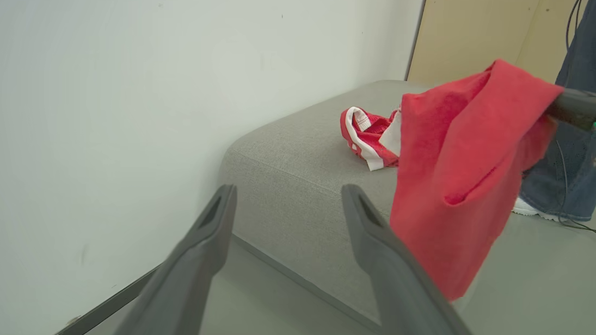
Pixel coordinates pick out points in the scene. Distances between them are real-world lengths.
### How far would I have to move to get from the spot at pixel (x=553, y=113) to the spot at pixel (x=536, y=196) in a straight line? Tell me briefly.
Straight line: 38.6 in.

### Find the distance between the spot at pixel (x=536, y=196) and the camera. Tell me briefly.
Somewhere near 36.3 in.

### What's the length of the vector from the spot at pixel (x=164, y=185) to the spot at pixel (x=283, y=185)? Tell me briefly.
Roughly 11.1 in.

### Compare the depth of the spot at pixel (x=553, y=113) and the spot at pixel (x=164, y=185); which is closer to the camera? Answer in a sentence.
That's the spot at pixel (x=553, y=113).

